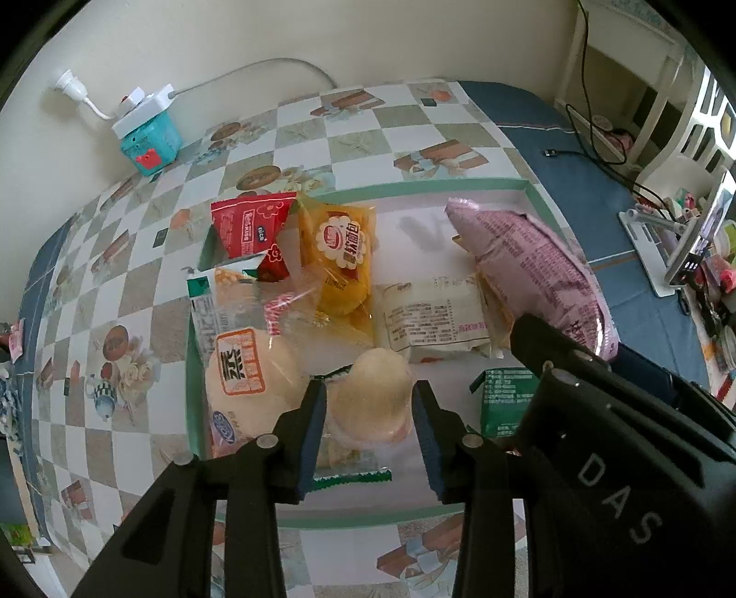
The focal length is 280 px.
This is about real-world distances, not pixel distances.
I want to know how far point [289, 373] is from point [286, 129]. Looks like 34.3 cm.
Determine whether point [286, 129] is positioned farther from the camera than point [289, 373]. Yep.
Point [349, 127] vs point [563, 258]: is the first one farther from the camera? Yep.
Checking: how far is point [161, 346] from point [563, 258]? Roughly 29.5 cm in a straight line.
From the camera, how far is point [266, 171]? 27.6 cm, roughly.
camera distance: point [161, 346] less than point [346, 477]? Nope.
